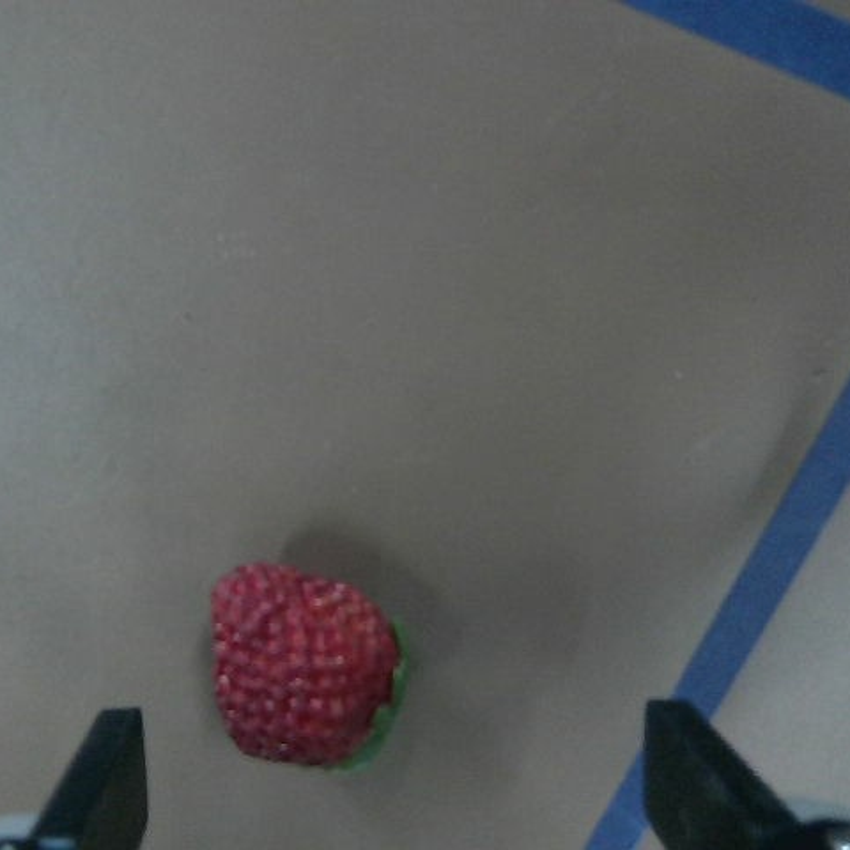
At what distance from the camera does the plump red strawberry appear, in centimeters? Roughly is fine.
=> Close to 13cm.
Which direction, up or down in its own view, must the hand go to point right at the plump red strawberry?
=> Direction: up.
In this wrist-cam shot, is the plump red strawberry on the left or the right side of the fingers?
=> For the plump red strawberry, it's left.
